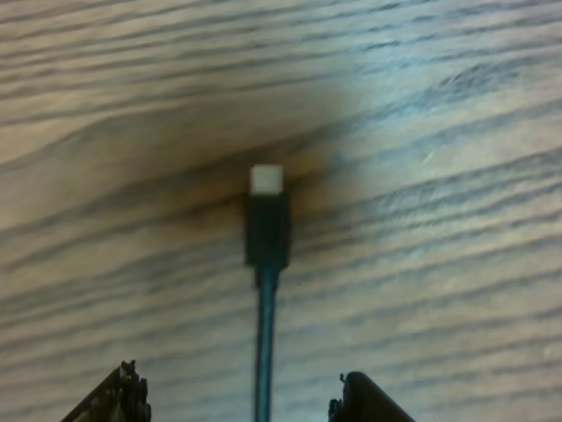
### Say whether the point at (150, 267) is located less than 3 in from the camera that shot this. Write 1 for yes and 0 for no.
0

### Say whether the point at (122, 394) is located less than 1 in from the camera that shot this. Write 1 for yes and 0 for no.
0

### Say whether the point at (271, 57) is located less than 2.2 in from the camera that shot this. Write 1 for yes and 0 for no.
0

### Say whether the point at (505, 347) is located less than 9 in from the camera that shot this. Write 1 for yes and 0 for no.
1

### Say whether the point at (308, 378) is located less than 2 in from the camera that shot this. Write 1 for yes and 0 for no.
0

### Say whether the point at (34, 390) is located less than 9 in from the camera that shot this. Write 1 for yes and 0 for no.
1

